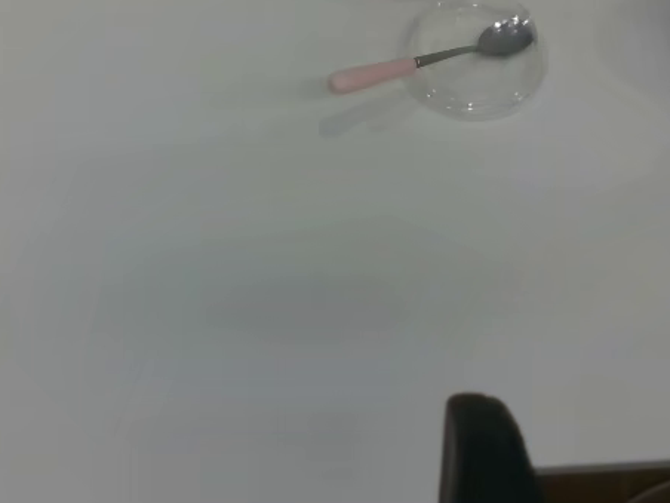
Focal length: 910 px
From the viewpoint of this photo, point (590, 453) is 47 cm away.
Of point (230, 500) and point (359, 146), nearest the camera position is point (230, 500).
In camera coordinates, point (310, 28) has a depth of 58 cm.
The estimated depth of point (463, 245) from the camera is 52 cm.
